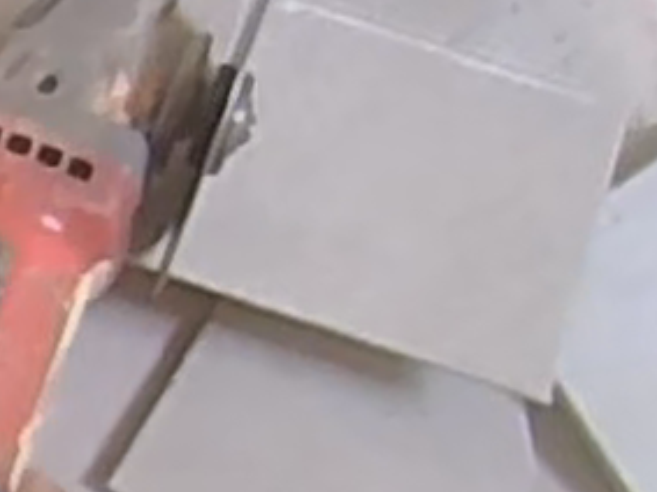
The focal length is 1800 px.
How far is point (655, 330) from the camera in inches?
22.72

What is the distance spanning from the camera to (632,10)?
62.8cm

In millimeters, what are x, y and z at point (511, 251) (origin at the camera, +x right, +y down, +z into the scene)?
(54, 2, 547)

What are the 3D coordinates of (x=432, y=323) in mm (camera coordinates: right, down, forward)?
(30, 23, 540)

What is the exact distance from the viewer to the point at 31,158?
1.432 ft

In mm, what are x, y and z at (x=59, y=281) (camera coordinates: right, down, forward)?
(-66, 9, 438)

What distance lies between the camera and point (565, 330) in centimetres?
56.4

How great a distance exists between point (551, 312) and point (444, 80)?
0.077 m

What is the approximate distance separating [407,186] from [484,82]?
41mm

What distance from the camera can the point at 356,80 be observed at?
1.795 ft

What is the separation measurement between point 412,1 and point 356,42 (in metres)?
0.082

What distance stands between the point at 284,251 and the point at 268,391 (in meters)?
0.059

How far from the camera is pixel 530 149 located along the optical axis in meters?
0.554

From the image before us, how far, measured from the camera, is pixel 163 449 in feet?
1.848

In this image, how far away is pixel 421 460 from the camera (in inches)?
22.64

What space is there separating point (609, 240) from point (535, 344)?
52 millimetres

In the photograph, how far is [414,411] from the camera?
57.8 cm
